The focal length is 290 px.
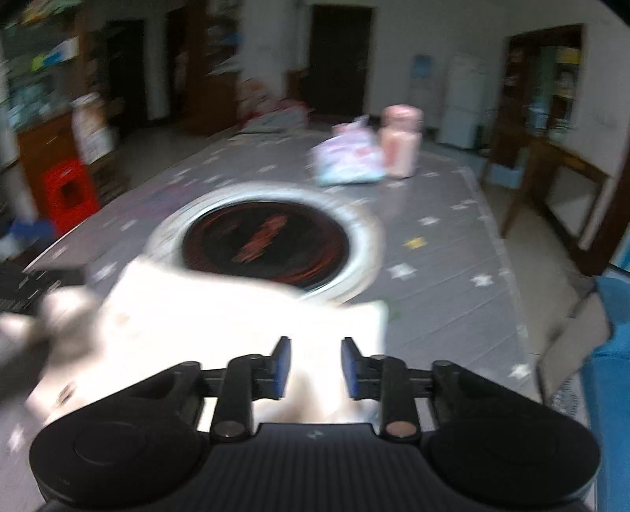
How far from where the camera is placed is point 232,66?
10.526 ft

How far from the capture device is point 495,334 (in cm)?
27.2

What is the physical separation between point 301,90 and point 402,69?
161.5 cm

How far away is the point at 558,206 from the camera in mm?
1930

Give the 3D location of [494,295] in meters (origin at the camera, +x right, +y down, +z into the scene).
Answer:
(0.229, 0.029, 0.321)

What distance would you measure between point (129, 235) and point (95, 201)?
176.0 centimetres

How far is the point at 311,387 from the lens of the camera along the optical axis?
0.22m

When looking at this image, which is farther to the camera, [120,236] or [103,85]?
[103,85]

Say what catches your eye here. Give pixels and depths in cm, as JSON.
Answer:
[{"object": "round cooktop", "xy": [268, 240], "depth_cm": 38.4}, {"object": "cream garment", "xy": [236, 315], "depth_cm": 27.6}]

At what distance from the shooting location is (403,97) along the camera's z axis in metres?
3.83

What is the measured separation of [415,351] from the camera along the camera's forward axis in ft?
0.84

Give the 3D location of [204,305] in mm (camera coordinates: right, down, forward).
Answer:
(-112, 34, 284)

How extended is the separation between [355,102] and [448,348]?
4.75 meters

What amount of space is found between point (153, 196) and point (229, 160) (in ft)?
0.70

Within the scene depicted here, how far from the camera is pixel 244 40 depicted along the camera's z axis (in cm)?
307.8

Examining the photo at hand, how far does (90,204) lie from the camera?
1530 mm

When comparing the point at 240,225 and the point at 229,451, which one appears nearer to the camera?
the point at 229,451

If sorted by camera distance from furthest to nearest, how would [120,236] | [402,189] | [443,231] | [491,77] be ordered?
[491,77] → [402,189] → [443,231] → [120,236]
